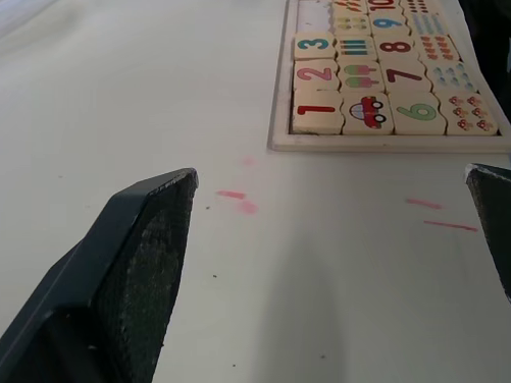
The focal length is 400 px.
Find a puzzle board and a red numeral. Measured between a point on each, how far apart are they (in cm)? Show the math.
Puzzle board: pixel (374, 77), depth ≈ 25.2 cm
Red numeral: pixel (302, 108), depth ≈ 22.8 cm
Offset across the image ≈ 5.0 cm
Depth offset = 25.2 - 22.8 = 2.4 cm
Total distance = √(offset across the image² + depth offset²) = √(5.0² + 2.4²) = 5.5 cm
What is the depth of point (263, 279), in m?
0.155
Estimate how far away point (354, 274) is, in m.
0.157
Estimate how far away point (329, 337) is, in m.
0.139
